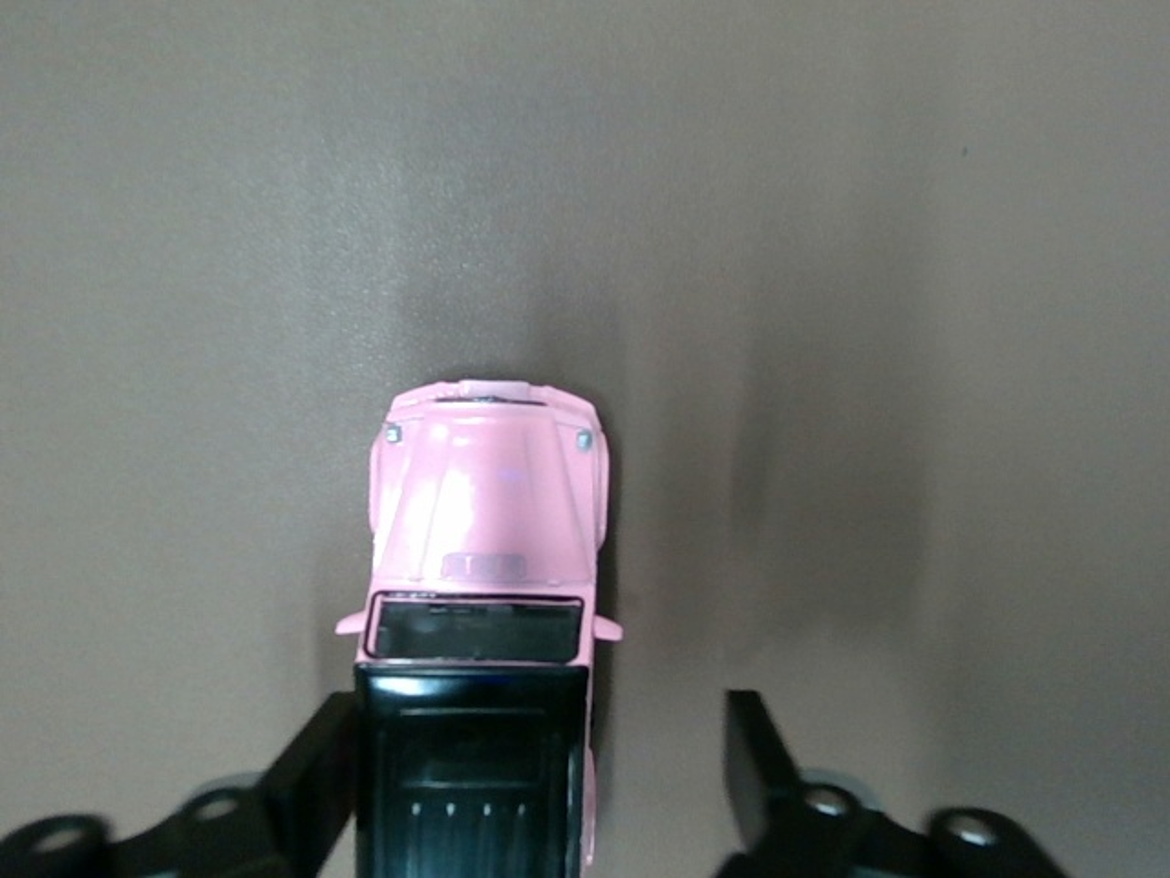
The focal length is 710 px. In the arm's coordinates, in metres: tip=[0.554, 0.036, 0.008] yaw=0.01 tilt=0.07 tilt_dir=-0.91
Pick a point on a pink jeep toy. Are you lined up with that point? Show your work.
Pink jeep toy: at (478, 626)
Where the gripper would land: (546, 714)
Offset right in the picture ≈ -0.011 m
Offset up in the picture ≈ 0.033 m
Picture right, in the arm's axes = (cos(yaw), sin(yaw)) = (cos(0.01), sin(0.01)) = (1.000, 0.010)
Picture up, in the arm's axes = (-sin(yaw), cos(yaw)) = (-0.010, 1.000)
Move = offset right × picture right + offset up × picture up = -0.011 × (1.000, 0.010) + 0.033 × (-0.010, 1.000) = (-0.011, 0.033) m
New position = tip + move = (0.554, 0.036) + (-0.011, 0.033) = (0.543, 0.069) m
Distance to move = √((-0.011)² + 0.033²) = 0.035 m
Lined up (within 0.02 m)? 0.035 ≥ 0.02, so no
